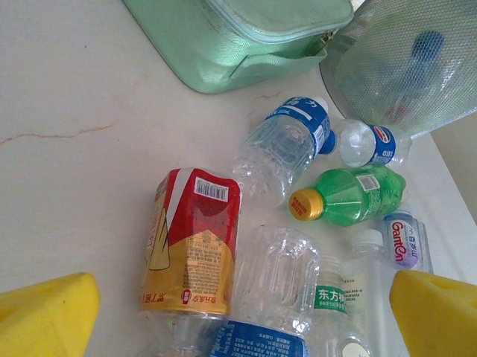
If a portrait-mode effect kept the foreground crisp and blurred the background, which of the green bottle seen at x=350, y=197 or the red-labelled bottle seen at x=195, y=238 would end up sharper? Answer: The red-labelled bottle
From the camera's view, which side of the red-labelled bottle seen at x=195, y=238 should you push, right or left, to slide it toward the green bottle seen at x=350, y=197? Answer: Left
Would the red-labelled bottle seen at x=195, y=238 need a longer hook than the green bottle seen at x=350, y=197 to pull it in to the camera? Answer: No
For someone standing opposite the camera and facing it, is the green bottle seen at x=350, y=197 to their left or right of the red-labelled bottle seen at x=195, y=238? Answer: Left
